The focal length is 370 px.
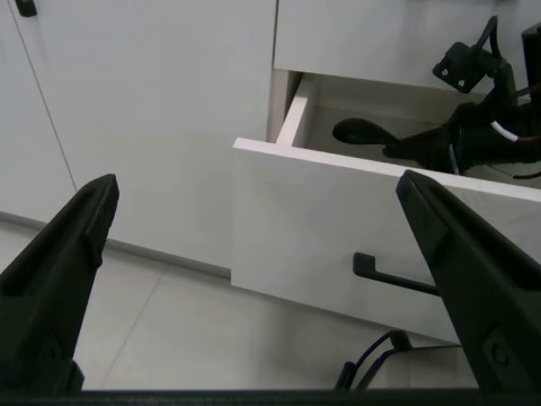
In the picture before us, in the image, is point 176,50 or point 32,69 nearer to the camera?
point 176,50

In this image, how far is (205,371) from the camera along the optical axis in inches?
27.41

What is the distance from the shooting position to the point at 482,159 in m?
0.406

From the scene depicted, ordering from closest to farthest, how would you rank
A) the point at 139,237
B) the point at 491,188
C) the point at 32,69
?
the point at 491,188, the point at 32,69, the point at 139,237

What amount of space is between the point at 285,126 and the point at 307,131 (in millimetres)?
138

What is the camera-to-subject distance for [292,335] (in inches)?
29.70

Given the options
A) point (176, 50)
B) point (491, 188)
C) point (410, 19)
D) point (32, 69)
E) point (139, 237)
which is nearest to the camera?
point (491, 188)

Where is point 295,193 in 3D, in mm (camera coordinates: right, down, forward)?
(24, -9, 359)

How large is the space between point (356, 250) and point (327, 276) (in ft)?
0.180

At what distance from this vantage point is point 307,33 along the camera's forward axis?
0.447 m

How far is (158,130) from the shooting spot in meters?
0.572

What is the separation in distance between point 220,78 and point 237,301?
0.484 metres

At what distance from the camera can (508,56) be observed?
42.6 centimetres

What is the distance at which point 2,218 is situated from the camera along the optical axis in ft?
2.925

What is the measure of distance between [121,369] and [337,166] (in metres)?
0.614

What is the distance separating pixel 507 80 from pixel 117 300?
0.765 meters

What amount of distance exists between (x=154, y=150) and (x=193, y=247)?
0.220 metres

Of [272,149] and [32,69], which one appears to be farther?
[32,69]

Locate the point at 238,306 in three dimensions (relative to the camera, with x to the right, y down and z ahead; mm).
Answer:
(-70, 224, 786)

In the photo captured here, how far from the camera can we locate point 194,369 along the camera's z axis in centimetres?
69.8

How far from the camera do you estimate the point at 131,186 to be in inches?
25.87

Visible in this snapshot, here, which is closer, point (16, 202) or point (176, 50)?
point (176, 50)

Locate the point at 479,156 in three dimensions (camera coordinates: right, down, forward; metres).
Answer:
(0.216, -0.048, 0.404)
